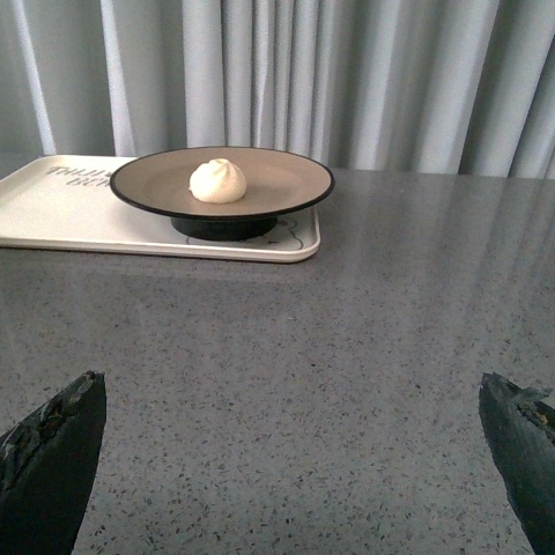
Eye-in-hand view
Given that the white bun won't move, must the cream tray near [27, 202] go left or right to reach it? Right.
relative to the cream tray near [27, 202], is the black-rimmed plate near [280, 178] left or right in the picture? Right.
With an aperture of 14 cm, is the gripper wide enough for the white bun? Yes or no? Yes.
